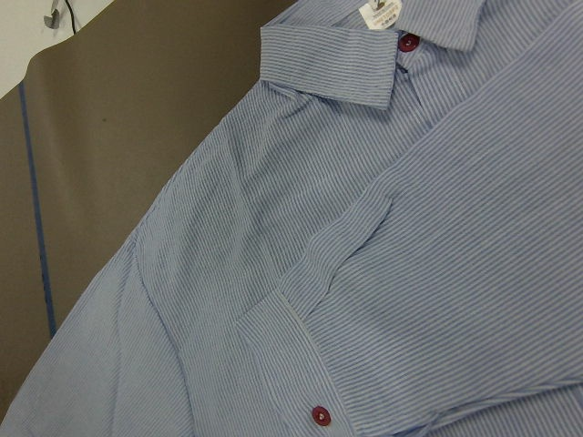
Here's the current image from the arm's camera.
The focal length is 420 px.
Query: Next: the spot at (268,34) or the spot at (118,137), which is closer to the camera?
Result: spot at (268,34)
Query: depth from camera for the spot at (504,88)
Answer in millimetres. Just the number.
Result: 240
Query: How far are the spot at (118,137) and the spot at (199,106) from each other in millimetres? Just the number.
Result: 98
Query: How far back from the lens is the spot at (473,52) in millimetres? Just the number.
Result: 251
